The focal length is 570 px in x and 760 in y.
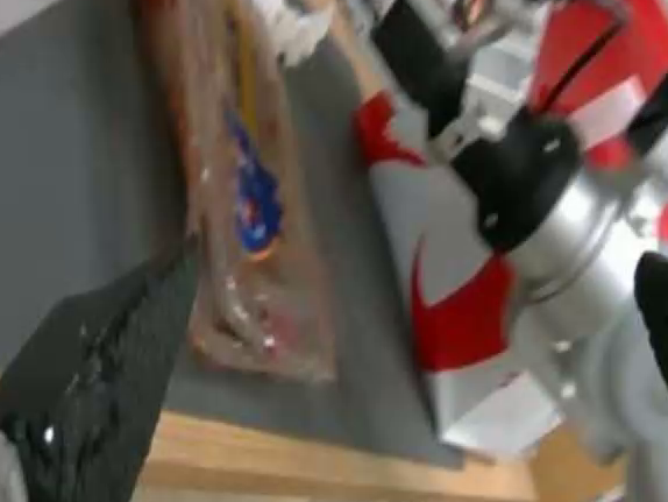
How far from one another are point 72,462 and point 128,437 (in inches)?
0.69

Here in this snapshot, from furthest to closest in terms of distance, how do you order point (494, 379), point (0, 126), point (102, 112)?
point (494, 379), point (102, 112), point (0, 126)

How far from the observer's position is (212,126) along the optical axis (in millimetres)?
265

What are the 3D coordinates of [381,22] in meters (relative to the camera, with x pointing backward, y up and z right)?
(-0.268, 0.081, 0.023)

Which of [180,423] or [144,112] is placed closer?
[180,423]

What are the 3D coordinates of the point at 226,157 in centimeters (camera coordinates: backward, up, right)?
(-26.7, 3.2, -4.9)

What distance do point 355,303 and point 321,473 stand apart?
13.1 cm

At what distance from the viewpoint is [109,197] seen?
243 mm

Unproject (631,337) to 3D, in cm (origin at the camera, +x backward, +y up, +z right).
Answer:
(-27.5, -3.3, 15.1)

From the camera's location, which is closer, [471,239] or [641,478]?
[641,478]

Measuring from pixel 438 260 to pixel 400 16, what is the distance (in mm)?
240

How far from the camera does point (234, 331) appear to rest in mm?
247

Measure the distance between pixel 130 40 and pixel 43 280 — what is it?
0.126 meters

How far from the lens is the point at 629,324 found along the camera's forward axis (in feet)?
0.905

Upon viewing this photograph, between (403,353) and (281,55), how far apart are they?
20.5 centimetres

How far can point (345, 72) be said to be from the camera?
0.638m

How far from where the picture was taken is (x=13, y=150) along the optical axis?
0.692 ft

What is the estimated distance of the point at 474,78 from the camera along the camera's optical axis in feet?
0.856

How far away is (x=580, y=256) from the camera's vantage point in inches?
10.82

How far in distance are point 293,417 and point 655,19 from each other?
1.057ft

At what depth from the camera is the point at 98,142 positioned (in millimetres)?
248

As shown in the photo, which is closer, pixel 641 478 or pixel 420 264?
pixel 641 478

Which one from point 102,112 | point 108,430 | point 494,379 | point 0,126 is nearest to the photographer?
point 108,430
